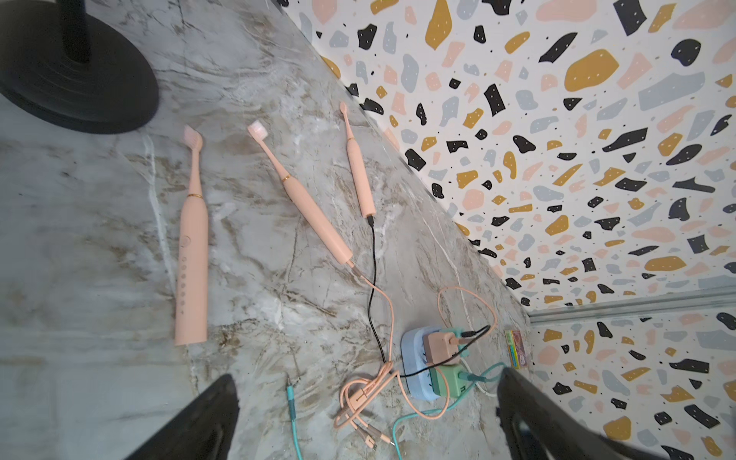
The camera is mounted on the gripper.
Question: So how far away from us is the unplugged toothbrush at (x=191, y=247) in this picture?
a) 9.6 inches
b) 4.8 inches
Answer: a)

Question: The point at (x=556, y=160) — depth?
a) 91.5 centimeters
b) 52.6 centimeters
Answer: b)

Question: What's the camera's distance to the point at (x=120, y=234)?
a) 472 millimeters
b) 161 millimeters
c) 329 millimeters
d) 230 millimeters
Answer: d)

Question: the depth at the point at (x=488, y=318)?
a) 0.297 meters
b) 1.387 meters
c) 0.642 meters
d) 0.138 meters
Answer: c)

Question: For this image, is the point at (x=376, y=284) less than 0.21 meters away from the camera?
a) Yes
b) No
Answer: b)

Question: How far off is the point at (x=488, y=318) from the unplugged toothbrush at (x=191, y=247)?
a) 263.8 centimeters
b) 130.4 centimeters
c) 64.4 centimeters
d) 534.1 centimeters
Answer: c)

